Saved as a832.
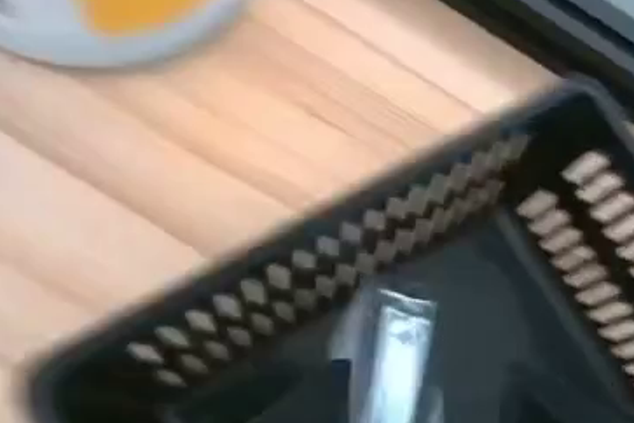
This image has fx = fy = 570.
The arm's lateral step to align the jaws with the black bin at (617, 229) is 5.8 centimetres right.
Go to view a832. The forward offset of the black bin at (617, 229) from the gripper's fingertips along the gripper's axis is 6.6 centimetres.
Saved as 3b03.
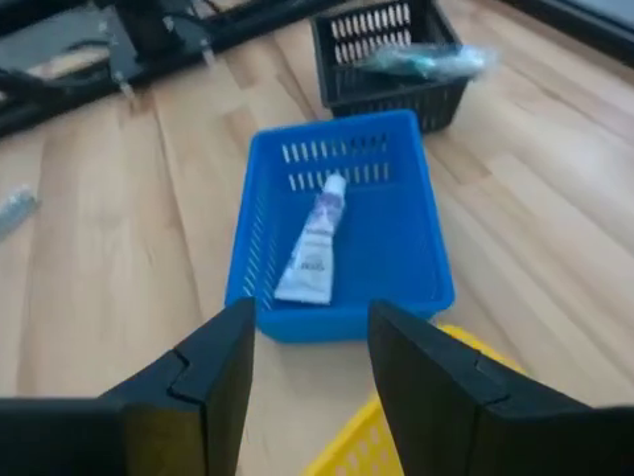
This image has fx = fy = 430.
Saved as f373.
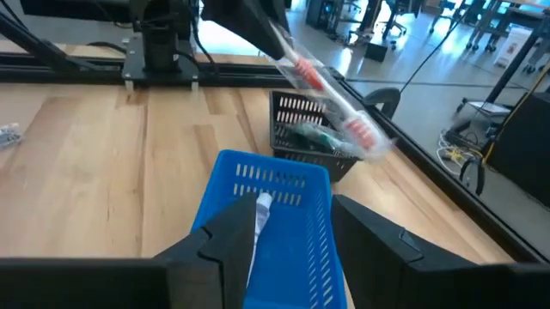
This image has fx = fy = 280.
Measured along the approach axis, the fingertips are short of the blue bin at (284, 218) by 16.1 centimetres.
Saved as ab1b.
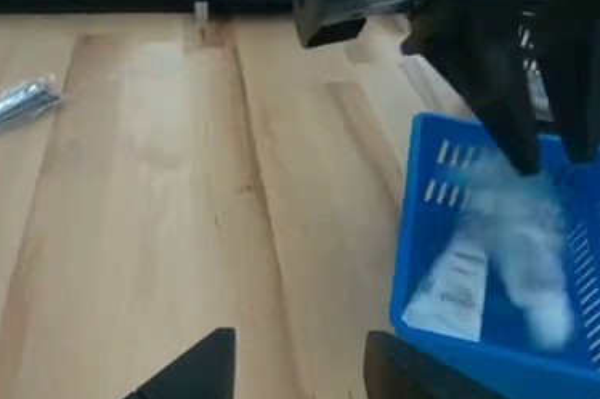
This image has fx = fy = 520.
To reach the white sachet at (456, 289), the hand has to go right.
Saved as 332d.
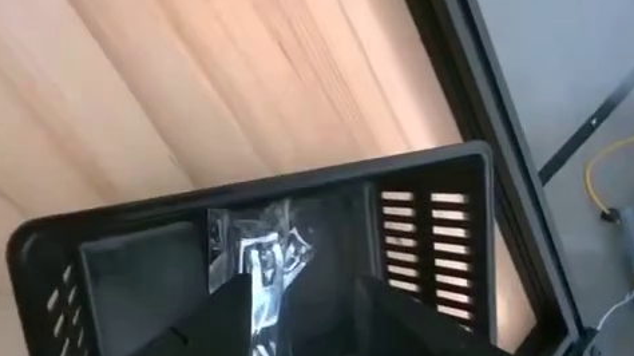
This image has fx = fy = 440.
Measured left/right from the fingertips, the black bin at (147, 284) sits 5.5 centimetres left.
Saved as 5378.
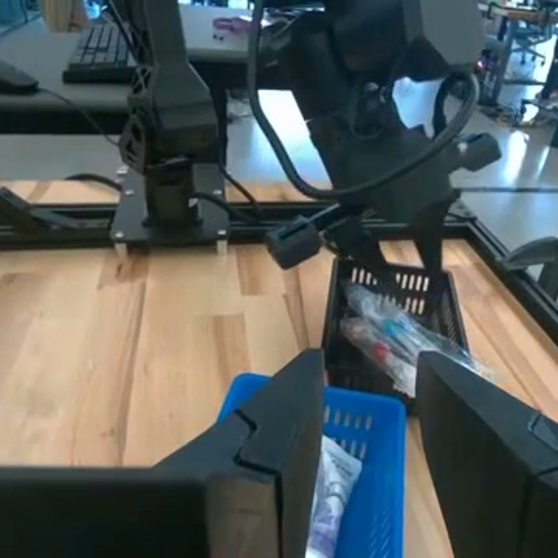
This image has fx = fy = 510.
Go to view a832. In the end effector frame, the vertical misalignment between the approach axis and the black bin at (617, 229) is 1.2 centimetres up.
